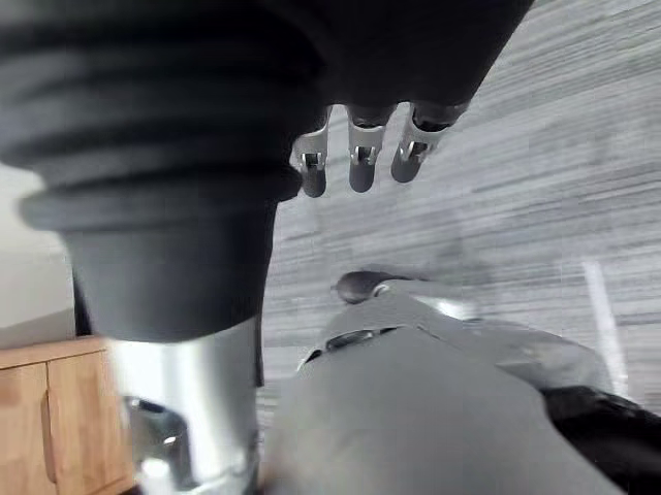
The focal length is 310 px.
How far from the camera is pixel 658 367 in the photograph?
16.54 inches

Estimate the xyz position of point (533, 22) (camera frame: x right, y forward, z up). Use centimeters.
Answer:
(34.7, 50.6, 38.7)

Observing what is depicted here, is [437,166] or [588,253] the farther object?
[437,166]

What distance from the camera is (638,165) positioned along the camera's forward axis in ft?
1.431

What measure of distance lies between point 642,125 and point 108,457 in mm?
1285

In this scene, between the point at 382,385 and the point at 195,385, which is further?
the point at 382,385

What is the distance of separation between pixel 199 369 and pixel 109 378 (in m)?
1.000

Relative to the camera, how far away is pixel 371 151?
0.167 m

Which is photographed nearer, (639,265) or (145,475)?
(145,475)

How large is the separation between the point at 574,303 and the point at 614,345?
75 millimetres

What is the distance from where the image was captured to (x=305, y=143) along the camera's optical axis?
14.6 cm

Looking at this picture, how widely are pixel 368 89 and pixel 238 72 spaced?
0.153ft

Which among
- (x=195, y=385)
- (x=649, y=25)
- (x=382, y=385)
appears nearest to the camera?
(x=195, y=385)

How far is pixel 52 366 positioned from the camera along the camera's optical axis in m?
0.736

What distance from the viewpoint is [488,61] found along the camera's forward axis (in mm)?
88

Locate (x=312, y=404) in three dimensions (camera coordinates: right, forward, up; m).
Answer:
(-0.003, 0.094, -0.044)

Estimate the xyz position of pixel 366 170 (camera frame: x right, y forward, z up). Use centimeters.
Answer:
(2.7, 18.9, 5.3)

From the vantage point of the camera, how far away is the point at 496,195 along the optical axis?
52.5cm

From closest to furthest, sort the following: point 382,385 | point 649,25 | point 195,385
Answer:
point 195,385 → point 382,385 → point 649,25

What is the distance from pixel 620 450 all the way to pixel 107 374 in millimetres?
1033

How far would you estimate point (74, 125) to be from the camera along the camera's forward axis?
0.147 feet

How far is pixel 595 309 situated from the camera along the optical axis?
0.458m

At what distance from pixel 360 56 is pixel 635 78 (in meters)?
0.616
